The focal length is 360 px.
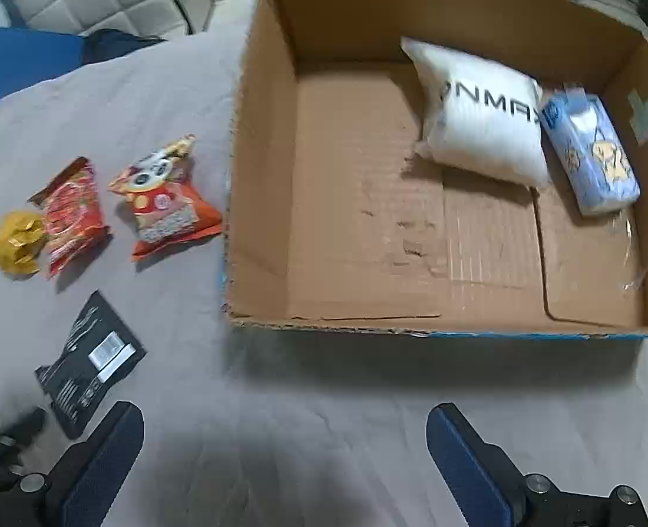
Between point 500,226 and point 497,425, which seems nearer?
point 497,425

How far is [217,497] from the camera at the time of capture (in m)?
0.232

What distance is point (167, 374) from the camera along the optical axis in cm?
26.0

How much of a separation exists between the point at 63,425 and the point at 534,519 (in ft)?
1.188

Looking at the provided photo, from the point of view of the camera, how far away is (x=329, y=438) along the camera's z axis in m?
0.238

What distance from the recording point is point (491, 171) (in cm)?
24.8

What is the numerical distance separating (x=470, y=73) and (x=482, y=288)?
160 mm

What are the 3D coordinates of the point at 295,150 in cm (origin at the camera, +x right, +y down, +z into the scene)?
(-2.2, -9.3, 28.8)

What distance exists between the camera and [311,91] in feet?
0.982

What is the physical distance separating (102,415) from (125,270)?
132mm

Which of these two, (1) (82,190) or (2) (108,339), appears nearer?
(2) (108,339)

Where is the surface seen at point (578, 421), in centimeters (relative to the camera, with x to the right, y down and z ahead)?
(21.0, 11.7, 21.9)

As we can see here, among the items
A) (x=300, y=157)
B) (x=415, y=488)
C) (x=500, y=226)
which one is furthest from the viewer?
(x=300, y=157)

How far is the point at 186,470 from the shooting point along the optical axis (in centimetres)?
23.9

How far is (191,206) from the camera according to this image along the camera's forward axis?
0.263 metres

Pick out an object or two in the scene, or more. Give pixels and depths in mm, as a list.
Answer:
- white bag (485, 123): 226 mm
- black packet (90, 361): 258 mm
- open cardboard box (264, 151): 217 mm
- red packet (70, 216): 281 mm
- orange panda bag (163, 201): 251 mm
- yellow packet (17, 243): 277 mm

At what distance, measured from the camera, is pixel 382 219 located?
0.269m

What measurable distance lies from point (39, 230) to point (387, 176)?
0.351m
